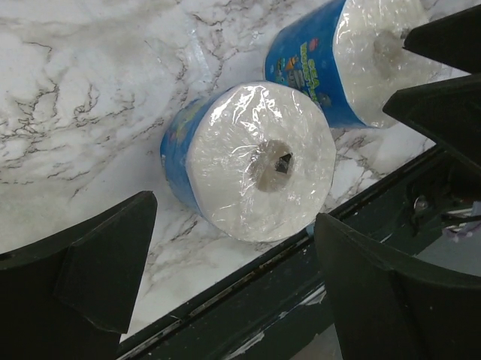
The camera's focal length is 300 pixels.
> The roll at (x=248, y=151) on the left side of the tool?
No.
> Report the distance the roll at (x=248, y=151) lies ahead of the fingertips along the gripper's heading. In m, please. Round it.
0.05 meters.
